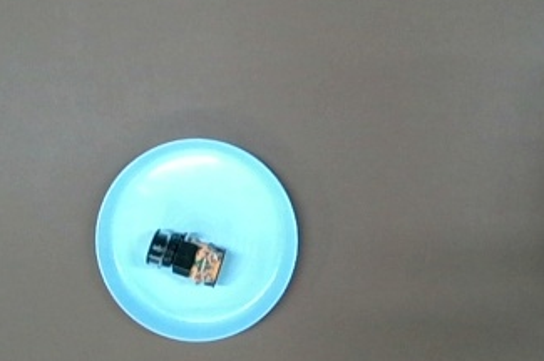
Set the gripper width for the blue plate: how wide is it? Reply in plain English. Approximately 18.6cm.
